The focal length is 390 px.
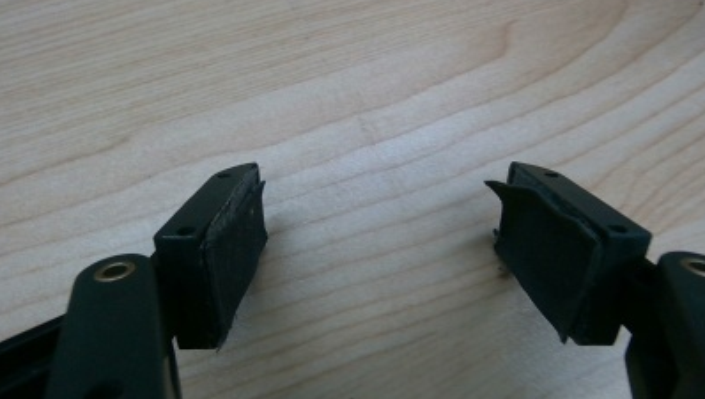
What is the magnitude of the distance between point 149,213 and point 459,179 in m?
0.09

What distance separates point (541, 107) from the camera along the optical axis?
12.3cm

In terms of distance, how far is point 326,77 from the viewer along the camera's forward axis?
0.13 meters

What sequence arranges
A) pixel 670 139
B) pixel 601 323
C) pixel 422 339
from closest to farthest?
pixel 601 323, pixel 422 339, pixel 670 139

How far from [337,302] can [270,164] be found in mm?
45

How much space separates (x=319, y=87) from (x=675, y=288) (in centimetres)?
10.4

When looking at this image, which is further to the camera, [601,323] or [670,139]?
[670,139]

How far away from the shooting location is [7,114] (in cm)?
12.2

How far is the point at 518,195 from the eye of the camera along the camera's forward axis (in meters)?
0.09

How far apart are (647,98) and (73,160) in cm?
18.2

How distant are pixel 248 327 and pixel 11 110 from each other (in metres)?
0.10

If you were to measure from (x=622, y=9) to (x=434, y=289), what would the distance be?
0.13 meters

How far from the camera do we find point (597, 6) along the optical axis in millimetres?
141

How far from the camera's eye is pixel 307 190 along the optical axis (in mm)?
111

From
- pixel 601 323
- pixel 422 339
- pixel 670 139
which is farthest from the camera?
pixel 670 139

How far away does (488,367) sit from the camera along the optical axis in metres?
0.09

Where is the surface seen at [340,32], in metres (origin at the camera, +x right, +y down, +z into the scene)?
(-0.004, -0.059, 0.135)

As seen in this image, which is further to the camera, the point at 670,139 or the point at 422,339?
the point at 670,139

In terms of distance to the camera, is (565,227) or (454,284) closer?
(565,227)

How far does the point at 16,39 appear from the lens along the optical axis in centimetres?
13.4

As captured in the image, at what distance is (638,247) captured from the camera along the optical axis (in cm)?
6.3

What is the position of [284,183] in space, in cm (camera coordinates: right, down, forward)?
(-2.0, -0.5, 11.2)

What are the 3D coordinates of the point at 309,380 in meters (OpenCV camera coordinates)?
(-0.010, 0.043, 0.091)
